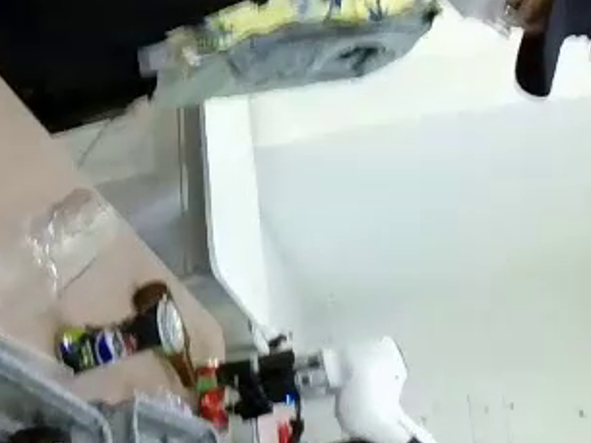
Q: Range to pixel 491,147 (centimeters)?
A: Roughly 254.3 centimeters from the viewpoint.
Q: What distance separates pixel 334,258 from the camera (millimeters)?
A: 3333 millimeters from the camera.
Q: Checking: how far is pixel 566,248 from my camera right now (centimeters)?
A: Depth: 347.8 centimeters.
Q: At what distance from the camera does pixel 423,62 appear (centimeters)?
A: Roughly 232.2 centimeters.
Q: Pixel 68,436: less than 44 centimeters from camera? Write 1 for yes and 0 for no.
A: 0
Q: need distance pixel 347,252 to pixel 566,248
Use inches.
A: They're about 46.5 inches apart.
